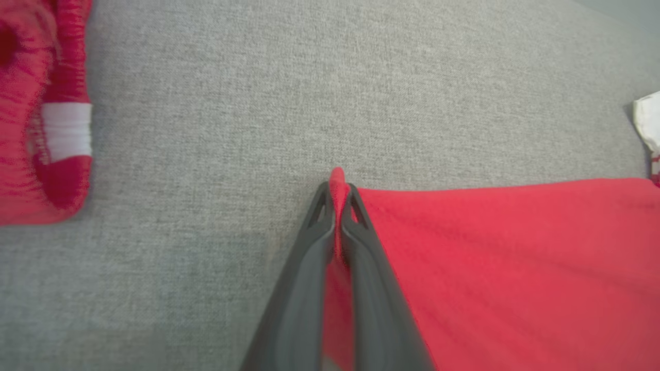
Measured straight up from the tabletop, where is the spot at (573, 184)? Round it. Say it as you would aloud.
Zero inches
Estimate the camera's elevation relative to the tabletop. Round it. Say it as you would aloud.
Four inches
